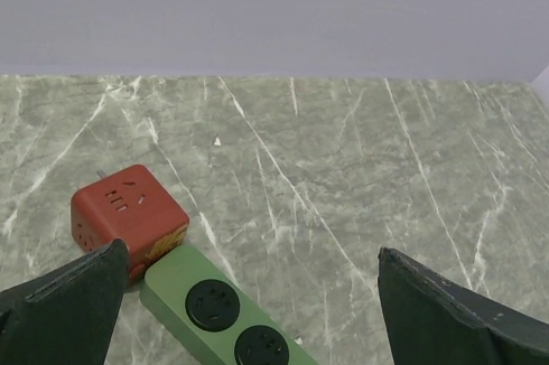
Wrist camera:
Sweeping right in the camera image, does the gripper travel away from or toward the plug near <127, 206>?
away from
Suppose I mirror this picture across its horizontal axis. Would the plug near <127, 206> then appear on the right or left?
left
